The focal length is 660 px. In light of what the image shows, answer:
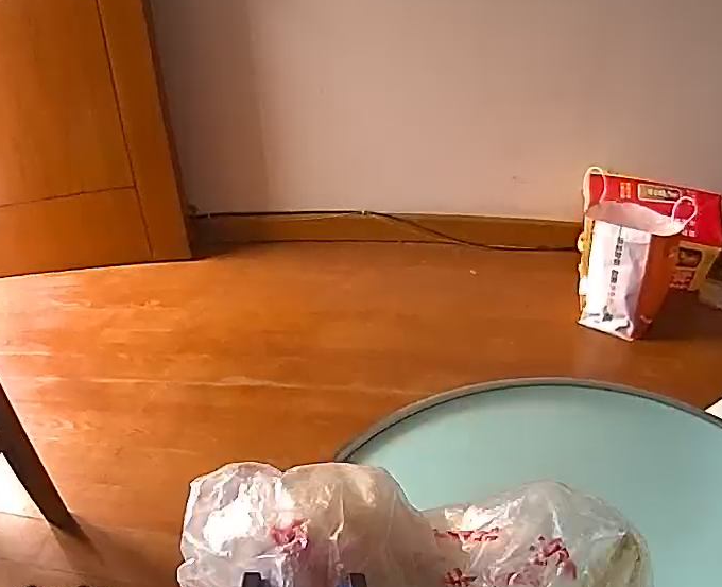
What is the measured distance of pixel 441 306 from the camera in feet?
5.01

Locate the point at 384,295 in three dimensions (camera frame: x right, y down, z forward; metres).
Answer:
(0.057, 0.004, 1.582)

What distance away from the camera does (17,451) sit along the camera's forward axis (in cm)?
89.6

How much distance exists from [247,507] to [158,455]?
108.8 centimetres

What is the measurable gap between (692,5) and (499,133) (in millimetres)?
639

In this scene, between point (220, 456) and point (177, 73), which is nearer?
point (220, 456)

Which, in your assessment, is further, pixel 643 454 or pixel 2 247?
pixel 2 247

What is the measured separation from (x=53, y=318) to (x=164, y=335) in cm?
37.1

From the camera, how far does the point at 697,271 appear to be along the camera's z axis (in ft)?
4.85

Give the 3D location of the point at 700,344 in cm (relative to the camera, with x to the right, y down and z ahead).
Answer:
(78.8, 8.2, 137.8)

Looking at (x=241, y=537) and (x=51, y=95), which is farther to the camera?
(x=51, y=95)

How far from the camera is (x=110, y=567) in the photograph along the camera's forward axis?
90.7 centimetres

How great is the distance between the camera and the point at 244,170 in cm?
178.6

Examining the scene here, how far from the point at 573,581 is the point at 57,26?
1.75m

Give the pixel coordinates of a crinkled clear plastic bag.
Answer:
(408,575)

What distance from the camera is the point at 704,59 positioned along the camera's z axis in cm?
145.9

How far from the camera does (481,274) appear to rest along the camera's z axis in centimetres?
165.3

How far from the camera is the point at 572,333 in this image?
1.42 m
